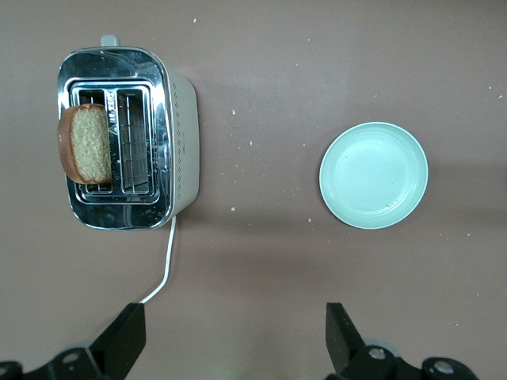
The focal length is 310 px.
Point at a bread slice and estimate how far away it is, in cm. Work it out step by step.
Position in the image: (83, 134)
Opposite edges: (81, 106), (87, 183)
Apparent size = √((87 - 81)² + (183 - 106)²) = 77 px
Physical size ≈ 9.8 cm
Distance = focal length · physical size / apparent size = 310 · 9.8 / 77 = 39.5 cm
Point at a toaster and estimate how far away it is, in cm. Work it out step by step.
Position in the image: (148, 100)
Opposite edges: (122, 46), (137, 229)
Apparent size = √((137 - 122)² + (229 - 46)²) = 184 px
Physical size ≈ 24.2 cm
Distance = focal length · physical size / apparent size = 310 · 24.2 / 184 = 40.8 cm
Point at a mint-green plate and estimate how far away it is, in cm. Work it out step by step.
Position in the image: (374, 168)
Opposite edges: (319, 175), (427, 175)
Apparent size = 427 - 319 = 108 px
Physical size ≈ 19.7 cm
Distance = focal length · physical size / apparent size = 310 · 19.7 / 108 = 56.5 cm
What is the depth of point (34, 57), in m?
0.571
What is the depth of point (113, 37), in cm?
43.9
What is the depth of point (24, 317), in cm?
66.2
